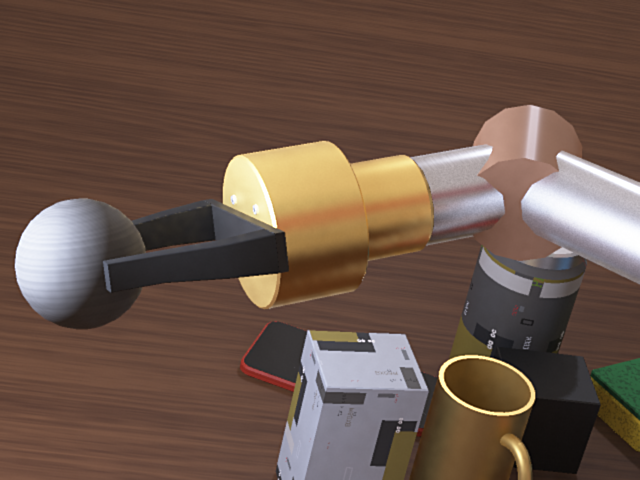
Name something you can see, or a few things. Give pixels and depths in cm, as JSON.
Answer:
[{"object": "box", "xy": [353, 408], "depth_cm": 108.0}]

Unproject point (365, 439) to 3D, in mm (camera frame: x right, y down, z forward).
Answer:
(31, 134, 1097)

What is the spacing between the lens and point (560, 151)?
0.900m

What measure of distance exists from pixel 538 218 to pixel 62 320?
0.860 ft

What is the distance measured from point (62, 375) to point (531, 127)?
0.477 meters

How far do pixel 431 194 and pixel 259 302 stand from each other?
10.9 centimetres

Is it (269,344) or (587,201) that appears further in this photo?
(269,344)

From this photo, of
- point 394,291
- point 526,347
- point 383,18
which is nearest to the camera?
point 526,347

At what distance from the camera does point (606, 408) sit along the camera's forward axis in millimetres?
1309

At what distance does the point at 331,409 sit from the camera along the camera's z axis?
3.532ft

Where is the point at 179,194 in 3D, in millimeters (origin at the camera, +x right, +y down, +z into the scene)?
(-129, -42, 1496)

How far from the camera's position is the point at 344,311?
1.381 m

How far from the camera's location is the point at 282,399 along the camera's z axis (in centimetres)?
125.9

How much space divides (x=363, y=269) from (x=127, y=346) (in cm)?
46.3

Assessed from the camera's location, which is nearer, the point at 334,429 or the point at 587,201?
the point at 587,201

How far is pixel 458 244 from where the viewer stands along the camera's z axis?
151.6 centimetres

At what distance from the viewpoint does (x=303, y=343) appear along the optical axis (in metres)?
1.314

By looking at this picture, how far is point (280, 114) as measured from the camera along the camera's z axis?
1.674 m
